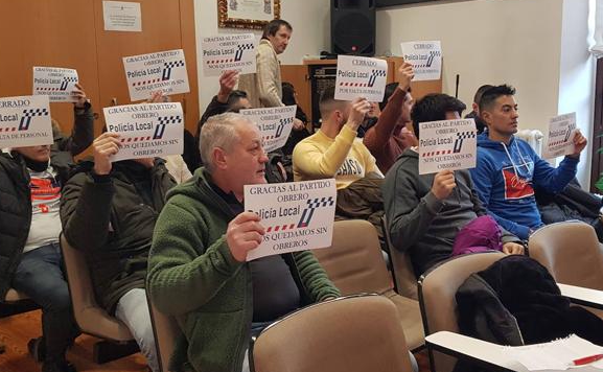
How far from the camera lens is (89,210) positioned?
7.30 ft

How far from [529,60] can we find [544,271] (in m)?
3.91

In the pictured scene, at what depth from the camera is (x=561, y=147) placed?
10.7 ft

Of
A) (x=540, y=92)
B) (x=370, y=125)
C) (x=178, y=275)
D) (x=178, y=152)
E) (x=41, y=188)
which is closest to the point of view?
(x=178, y=275)

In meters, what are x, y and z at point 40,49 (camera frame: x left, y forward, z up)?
(1.96, 4.58, 1.02)

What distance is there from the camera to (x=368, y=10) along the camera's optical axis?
6.25 meters

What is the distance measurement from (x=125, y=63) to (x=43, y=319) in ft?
4.41

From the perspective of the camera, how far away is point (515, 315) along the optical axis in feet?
6.15

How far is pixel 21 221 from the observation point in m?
2.79

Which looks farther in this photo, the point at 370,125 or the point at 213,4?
the point at 213,4

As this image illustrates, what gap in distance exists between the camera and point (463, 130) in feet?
8.64

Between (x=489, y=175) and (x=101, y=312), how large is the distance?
80.7 inches

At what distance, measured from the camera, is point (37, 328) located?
136 inches

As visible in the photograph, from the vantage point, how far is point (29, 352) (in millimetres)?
3111

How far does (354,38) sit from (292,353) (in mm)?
5250

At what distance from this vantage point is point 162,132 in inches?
97.2

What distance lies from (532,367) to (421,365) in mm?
1583

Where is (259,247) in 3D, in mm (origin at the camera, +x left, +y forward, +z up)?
(105, 1539, -154)

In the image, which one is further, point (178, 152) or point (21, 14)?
point (21, 14)

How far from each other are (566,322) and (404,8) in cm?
493

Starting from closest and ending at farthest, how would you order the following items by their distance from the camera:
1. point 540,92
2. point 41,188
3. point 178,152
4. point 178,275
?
point 178,275 → point 178,152 → point 41,188 → point 540,92

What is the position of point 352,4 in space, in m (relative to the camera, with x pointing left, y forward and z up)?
(-0.52, 6.31, 1.86)

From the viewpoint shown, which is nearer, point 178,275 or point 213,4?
point 178,275
